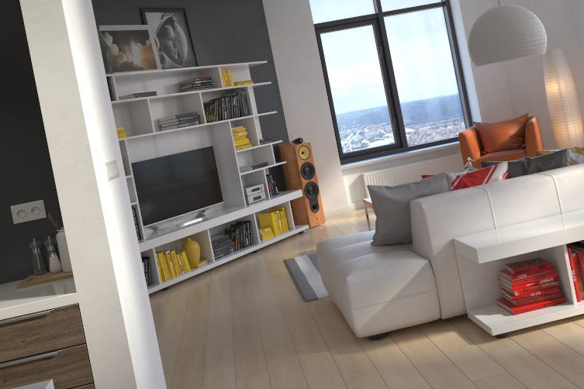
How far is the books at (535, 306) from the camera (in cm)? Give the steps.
Endpoints: (497, 303), (565, 301)
Physical span ~ 37.8 cm
Span in the image = sqrt((565 - 497)**2 + (303 - 301)**2) = 68 px
Focal length ~ 690 px
Distance from the camera = focal length * physical span / span in the image = 690 * 37.8 / 68 = 383.6 cm
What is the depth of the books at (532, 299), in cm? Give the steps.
Endpoints: (503, 298), (563, 296)
Physical span ~ 33.4 cm
Span in the image = sqrt((563 - 503)**2 + (298 - 296)**2) = 60 px
Distance from the camera = focal length * physical span / span in the image = 690 * 33.4 / 60 = 384.1 cm
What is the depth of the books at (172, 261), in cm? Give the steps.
Endpoints: (168, 250), (177, 276)
Physical span ~ 26.3 cm
Span in the image = sqrt((177 - 168)**2 + (276 - 250)**2) = 28 px
Distance from the camera = focal length * physical span / span in the image = 690 * 26.3 / 28 = 648.1 cm
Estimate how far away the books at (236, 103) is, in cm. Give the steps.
Endpoints: (239, 89), (245, 116)
Physical span ~ 31.3 cm
Span in the image = sqrt((245 - 239)**2 + (116 - 89)**2) = 28 px
Distance from the camera = focal length * physical span / span in the image = 690 * 31.3 / 28 = 771.3 cm
